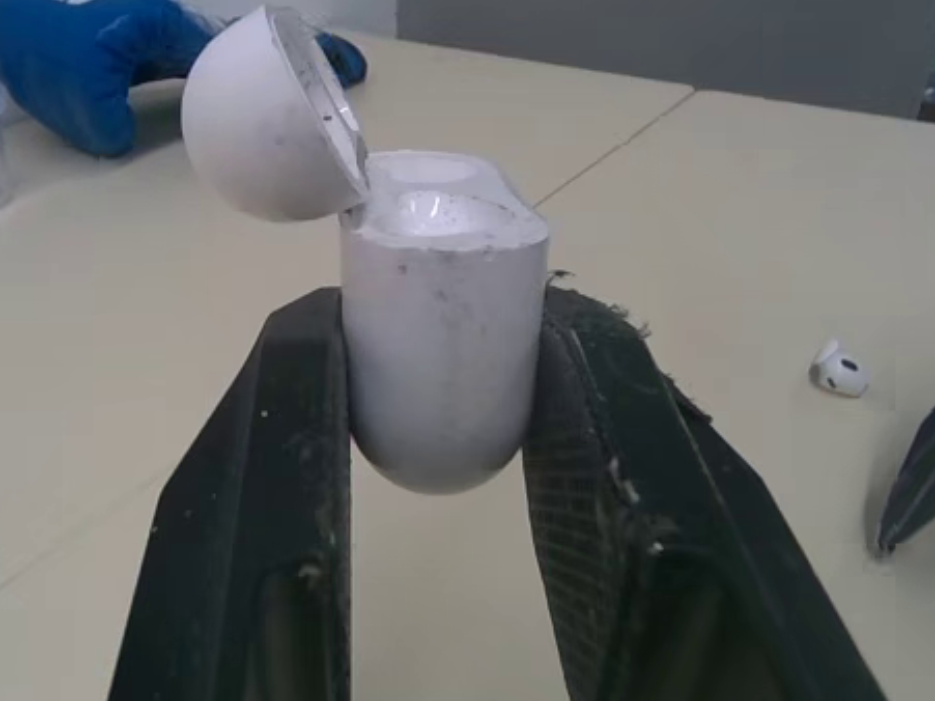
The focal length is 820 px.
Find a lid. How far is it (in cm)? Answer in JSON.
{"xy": [274, 142], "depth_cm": 7.1}
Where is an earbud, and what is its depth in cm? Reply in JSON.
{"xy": [836, 370], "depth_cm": 29.5}
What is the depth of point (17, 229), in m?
0.46
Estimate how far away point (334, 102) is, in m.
0.08
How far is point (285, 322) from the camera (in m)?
0.08
